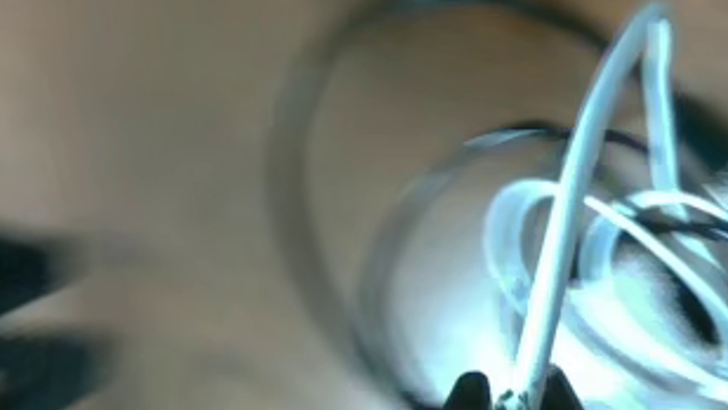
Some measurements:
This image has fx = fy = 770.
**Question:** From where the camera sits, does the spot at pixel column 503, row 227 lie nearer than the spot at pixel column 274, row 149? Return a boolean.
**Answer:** true

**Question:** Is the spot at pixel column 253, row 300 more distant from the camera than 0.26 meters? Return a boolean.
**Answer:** true

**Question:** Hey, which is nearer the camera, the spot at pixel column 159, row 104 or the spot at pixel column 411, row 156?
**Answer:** the spot at pixel column 411, row 156

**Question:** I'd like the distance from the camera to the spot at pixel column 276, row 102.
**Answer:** 0.360 meters

